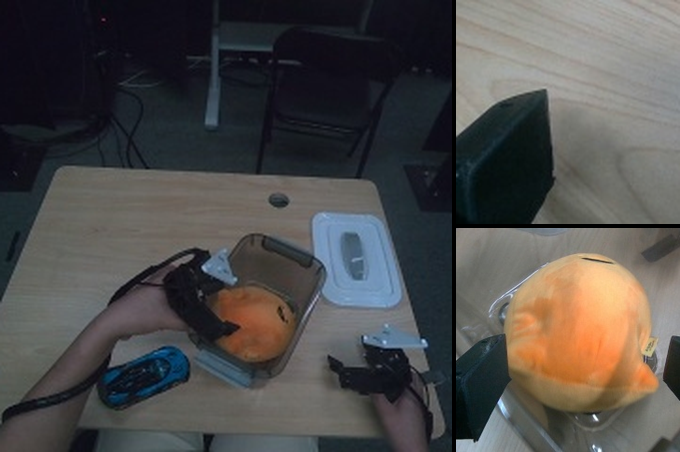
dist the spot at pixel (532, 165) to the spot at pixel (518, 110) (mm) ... 12
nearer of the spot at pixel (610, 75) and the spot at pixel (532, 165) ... spot at pixel (532, 165)
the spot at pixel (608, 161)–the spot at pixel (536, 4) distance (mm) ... 61
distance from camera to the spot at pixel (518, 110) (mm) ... 84
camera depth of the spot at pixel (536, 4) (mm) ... 138
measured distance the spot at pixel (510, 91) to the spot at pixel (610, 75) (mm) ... 29
